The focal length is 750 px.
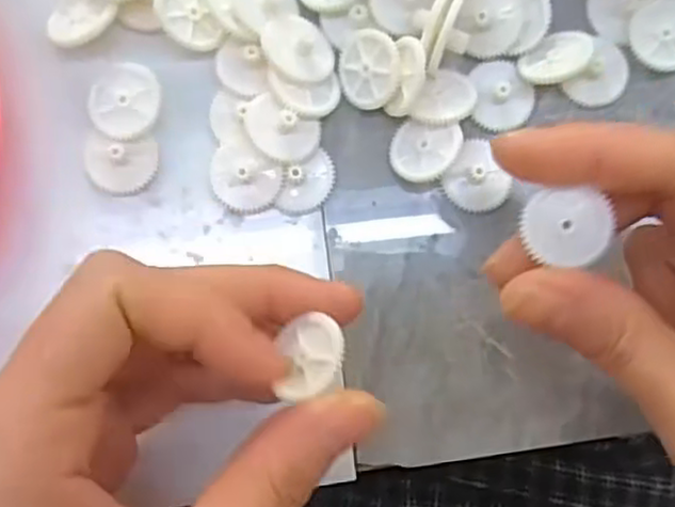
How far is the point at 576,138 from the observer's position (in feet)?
0.551

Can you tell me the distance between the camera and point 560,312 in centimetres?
17.4

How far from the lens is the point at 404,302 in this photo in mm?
222

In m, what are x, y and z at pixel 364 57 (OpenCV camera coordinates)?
(0.008, -0.057, 0.218)

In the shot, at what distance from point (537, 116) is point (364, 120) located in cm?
5.4

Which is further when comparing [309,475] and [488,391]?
[488,391]

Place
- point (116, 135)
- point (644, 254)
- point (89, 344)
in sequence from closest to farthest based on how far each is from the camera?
point (89, 344) < point (644, 254) < point (116, 135)

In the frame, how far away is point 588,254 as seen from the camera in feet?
0.581

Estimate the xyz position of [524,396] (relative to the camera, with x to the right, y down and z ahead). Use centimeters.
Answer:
(5.5, 4.2, 22.0)

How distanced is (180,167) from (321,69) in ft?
0.164

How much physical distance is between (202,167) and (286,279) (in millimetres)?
57

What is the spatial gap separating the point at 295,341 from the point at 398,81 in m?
0.081

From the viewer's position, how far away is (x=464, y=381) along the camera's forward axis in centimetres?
22.1

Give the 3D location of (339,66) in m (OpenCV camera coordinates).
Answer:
(0.001, -0.056, 0.225)

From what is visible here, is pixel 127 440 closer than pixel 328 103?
Yes

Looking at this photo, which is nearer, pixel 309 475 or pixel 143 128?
pixel 309 475

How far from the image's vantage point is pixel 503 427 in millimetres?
219

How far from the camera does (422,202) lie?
0.225 meters

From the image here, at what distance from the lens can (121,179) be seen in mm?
222

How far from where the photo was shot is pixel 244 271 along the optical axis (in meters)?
0.179

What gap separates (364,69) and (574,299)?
92mm

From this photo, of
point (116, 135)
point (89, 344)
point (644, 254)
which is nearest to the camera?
point (89, 344)

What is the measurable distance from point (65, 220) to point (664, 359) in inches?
6.55
